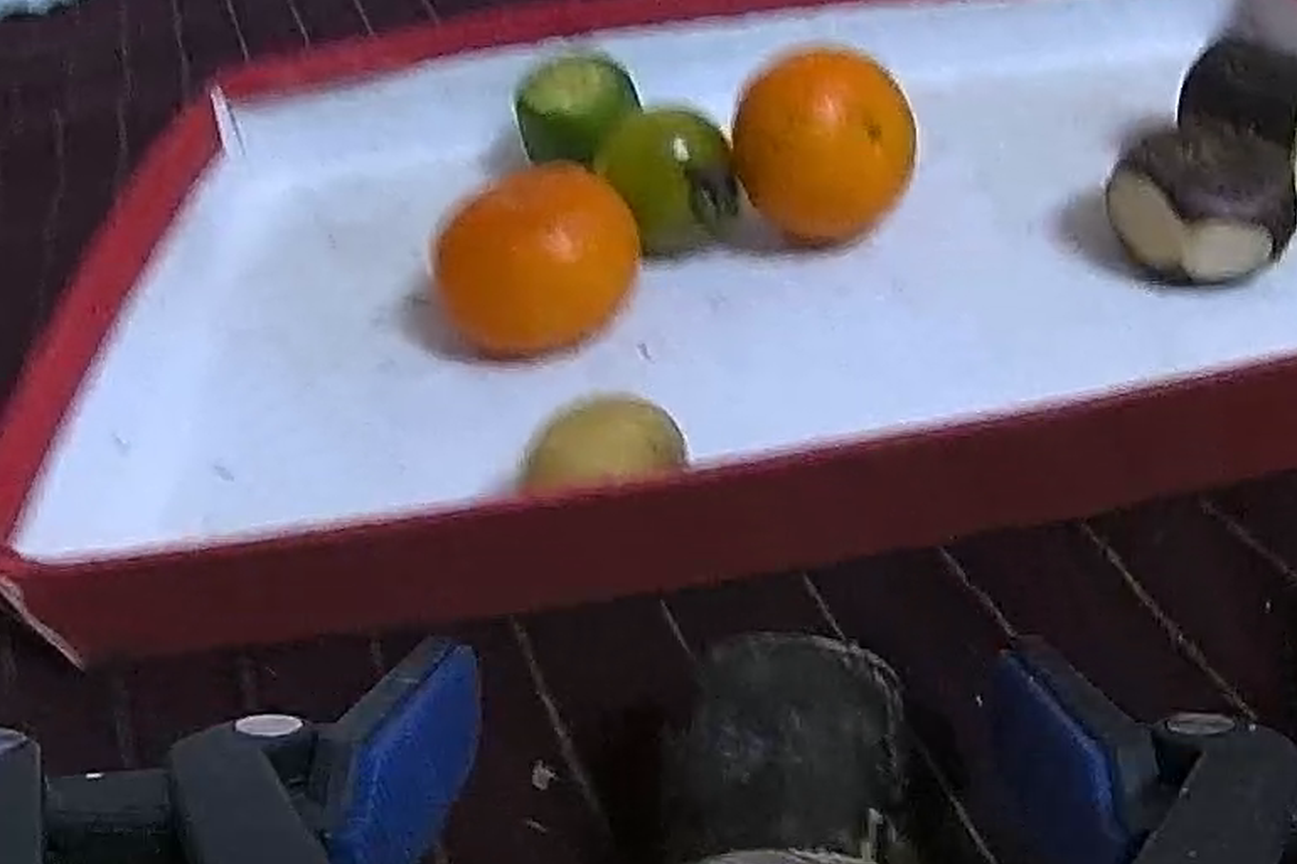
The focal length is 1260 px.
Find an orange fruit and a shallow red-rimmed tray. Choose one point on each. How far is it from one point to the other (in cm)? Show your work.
Orange fruit: at (538, 253), depth ≈ 25.3 cm
Shallow red-rimmed tray: at (246, 443), depth ≈ 25.3 cm
Offset across the image ≈ 7.5 cm
Depth offset = 25.3 − 25.3 = 0.0 cm
Total distance = √(offset across the image² + depth offset²) = √(7.5² + 0.0²) = 7.5 cm
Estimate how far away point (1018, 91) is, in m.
0.341
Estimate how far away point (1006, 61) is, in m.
0.353
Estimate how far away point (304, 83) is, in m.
0.332
